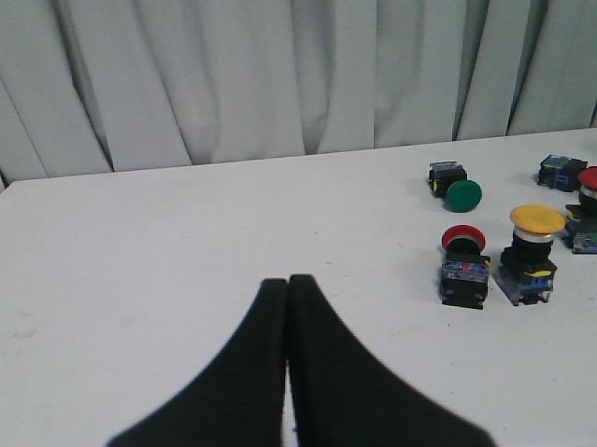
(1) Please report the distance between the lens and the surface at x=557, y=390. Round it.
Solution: 32 cm
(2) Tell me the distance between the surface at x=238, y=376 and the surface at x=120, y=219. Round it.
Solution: 52 cm
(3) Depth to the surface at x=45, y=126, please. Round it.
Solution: 62 cm
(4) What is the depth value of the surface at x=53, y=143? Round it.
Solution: 63 cm
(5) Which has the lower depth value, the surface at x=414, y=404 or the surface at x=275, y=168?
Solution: the surface at x=414, y=404
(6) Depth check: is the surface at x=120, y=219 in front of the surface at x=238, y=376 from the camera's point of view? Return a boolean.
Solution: false
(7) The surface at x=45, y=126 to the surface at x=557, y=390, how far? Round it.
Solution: 64 cm
